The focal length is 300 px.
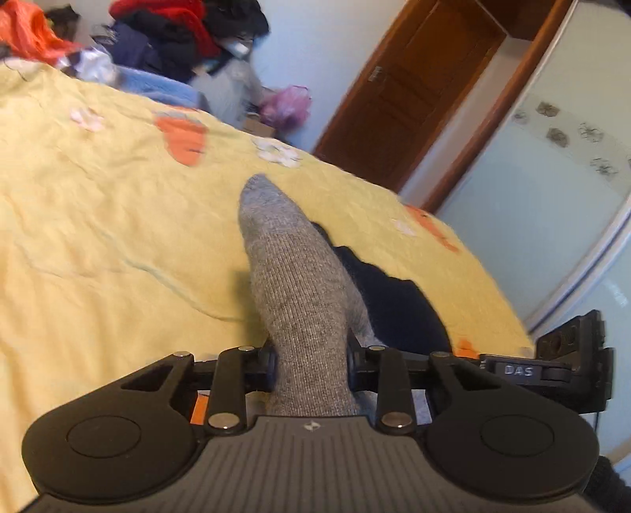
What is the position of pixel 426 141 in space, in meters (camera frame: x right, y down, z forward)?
(0.997, -1.056, 2.276)

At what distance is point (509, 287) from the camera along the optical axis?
931 millimetres

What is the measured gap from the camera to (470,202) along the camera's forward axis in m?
1.215

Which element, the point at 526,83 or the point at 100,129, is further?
the point at 526,83

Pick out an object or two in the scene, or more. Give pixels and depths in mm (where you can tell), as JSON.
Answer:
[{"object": "yellow bedspread", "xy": [99, 221], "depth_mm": 210}, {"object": "grey sock", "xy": [292, 284]}]

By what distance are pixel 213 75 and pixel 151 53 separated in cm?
42.7

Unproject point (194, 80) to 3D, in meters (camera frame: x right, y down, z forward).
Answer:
(-0.619, -0.966, 1.260)

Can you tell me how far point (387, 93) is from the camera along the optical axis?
6.465ft

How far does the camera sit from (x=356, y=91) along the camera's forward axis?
1.934 m

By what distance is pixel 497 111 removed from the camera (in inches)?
41.92

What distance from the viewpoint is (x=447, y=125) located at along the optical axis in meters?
2.183

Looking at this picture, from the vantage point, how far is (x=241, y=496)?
0.038 metres

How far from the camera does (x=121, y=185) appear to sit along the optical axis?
0.834 feet

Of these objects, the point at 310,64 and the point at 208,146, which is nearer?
the point at 208,146

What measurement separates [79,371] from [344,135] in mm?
2324

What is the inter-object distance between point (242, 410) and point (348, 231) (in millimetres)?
383

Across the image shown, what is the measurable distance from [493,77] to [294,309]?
2.781 meters

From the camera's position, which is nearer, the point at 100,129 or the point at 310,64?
the point at 100,129
